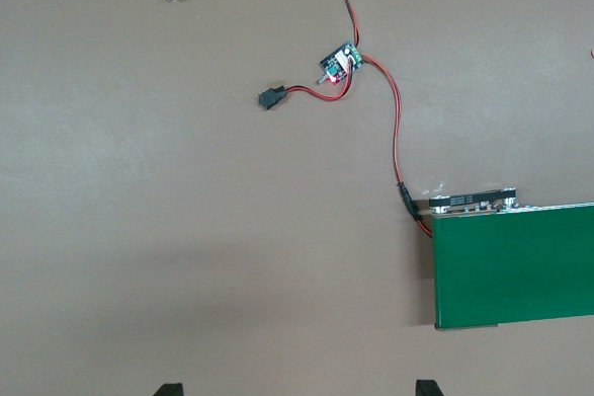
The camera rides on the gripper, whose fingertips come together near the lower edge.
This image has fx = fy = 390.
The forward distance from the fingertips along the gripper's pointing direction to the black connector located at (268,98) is 37.8 cm.
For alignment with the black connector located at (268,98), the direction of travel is left.
